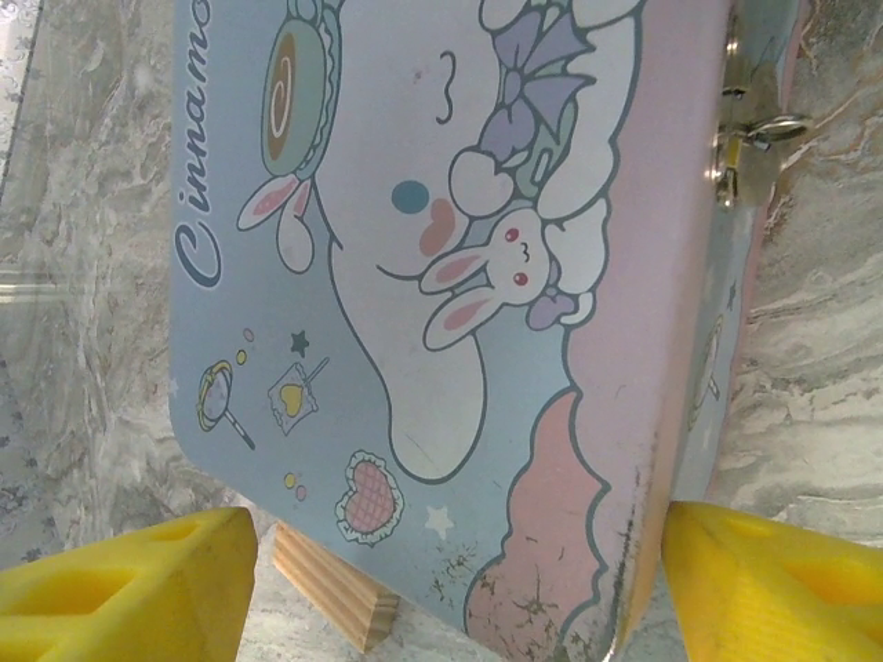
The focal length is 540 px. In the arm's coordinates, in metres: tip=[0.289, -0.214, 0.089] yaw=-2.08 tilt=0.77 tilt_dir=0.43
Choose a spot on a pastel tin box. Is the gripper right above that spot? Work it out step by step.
Pastel tin box: pixel (454, 276)
Where the gripper would land: (455, 535)
Error right in the image ≈ 0.004 m
Error up in the image ≈ 0.044 m
Image right, in the arm's axes = (cos(yaw), sin(yaw)) = (cos(-2.08), sin(-2.08)) = (-0.487, -0.873)
Image up, in the arm's axes = (-sin(yaw), cos(yaw)) = (0.873, -0.487)
Move = error right × image right + error up × image up = 0.004 × (-0.487, -0.873) + 0.044 × (0.873, -0.487) = (0.036, -0.025) m
Target = tip + move = (0.289, -0.214) + (0.036, -0.025) = (0.325, -0.239) m
Distance to move = √(0.036² + (-0.025)²) = 0.044 m
Lined up (within 0.02 m)? 0.044 ≥ 0.02, so no
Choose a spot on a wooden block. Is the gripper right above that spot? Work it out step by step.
Wooden block: pixel (331, 586)
Where the gripper would land: (455, 535)
Error right in the image ≈ -0.106 m
Error up in the image ≈ -0.066 m
Image right, in the arm's axes = (cos(yaw), sin(yaw)) = (cos(-2.08), sin(-2.08)) = (-0.487, -0.873)
Image up, in the arm's axes = (-sin(yaw), cos(yaw)) = (0.873, -0.487)
Move = error right × image right + error up × image up = -0.106 × (-0.487, -0.873) + (-0.066) × (0.873, -0.487) = (-0.006, 0.125) m
Target = tip + move = (0.289, -0.214) + (-0.006, 0.125) = (0.283, -0.089) m
Distance to move = √((-0.006)² + 0.125²) = 0.125 m
Lined up (within 0.02 m)? 0.125 ≥ 0.02, so no
